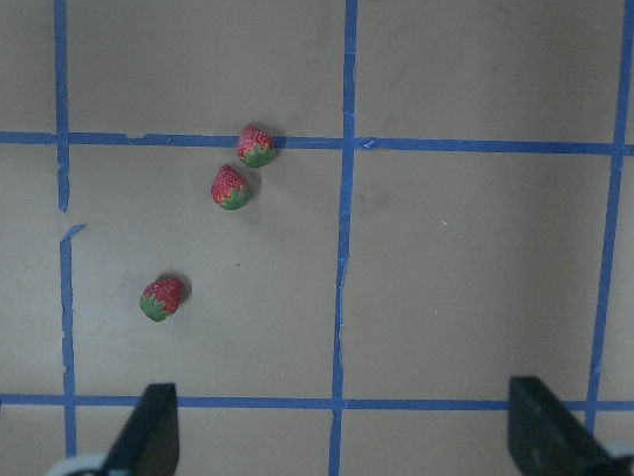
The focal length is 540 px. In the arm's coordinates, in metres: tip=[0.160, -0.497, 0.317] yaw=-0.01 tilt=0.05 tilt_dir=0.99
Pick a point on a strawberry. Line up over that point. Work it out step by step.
Strawberry: at (256, 150)
Spot straight below the gripper: (306, 239)
Offset right in the image ≈ -0.040 m
Offset up in the image ≈ 0.078 m
Image right, in the arm's axes = (cos(yaw), sin(yaw)) = (cos(-0.01), sin(-0.01)) = (1.000, -0.010)
Image up, in the arm's axes = (-sin(yaw), cos(yaw)) = (0.010, 1.000)
Move = offset right × image right + offset up × image up = -0.040 × (1.000, -0.010) + 0.078 × (0.010, 1.000) = (-0.039, 0.078) m
Target = tip + move = (0.160, -0.497) + (-0.039, 0.078) = (0.121, -0.419) m
Length of the move = √((-0.039)² + 0.078²) = 0.087 m
Lined up before the move (within 0.02 m)? 0.087 ≥ 0.02, so no
